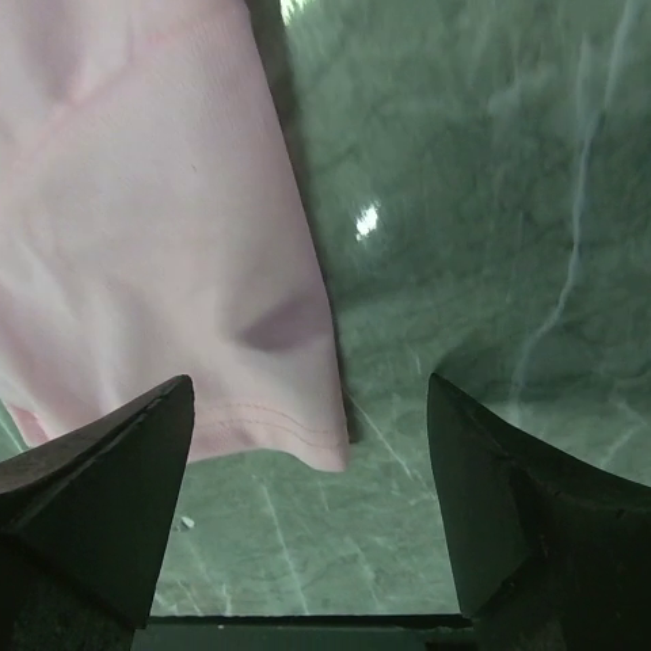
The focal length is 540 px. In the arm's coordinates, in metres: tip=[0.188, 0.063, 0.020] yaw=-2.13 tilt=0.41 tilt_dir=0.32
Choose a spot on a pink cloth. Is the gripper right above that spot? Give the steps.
Pink cloth: pixel (96, 236)
Where the gripper would land: (318, 370)
Offset right in the image ≈ -0.069 m
Offset up in the image ≈ 0.033 m
Image right, in the arm's axes = (cos(yaw), sin(yaw)) = (cos(-2.13), sin(-2.13)) = (-0.531, -0.848)
Image up, in the arm's axes = (-sin(yaw), cos(yaw)) = (0.848, -0.531)
Move = offset right × image right + offset up × image up = -0.069 × (-0.531, -0.848) + 0.033 × (0.848, -0.531) = (0.065, 0.041) m
New position = tip + move = (0.188, 0.063) + (0.065, 0.041) = (0.253, 0.104) m
Length of the move = √(0.065² + 0.041²) = 0.077 m
Lined up (within 0.02 m)? 0.077 ≥ 0.02, so no
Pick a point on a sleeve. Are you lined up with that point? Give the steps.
Sleeve: pixel (148, 258)
Where the gripper would land: (318, 370)
Offset right in the image ≈ -0.052 m
Offset up in the image ≈ 0.027 m
Image right, in the arm's axes = (cos(yaw), sin(yaw)) = (cos(-2.13), sin(-2.13)) = (-0.531, -0.848)
Image up, in the arm's axes = (-sin(yaw), cos(yaw)) = (0.848, -0.531)
Move = offset right × image right + offset up × image up = -0.052 × (-0.531, -0.848) + 0.027 × (0.848, -0.531) = (0.051, 0.030) m
New position = tip + move = (0.188, 0.063) + (0.051, 0.030) = (0.239, 0.093) m
Length of the move = √(0.051² + 0.030²) = 0.059 m
Lined up (within 0.02 m)? 0.059 ≥ 0.02, so no
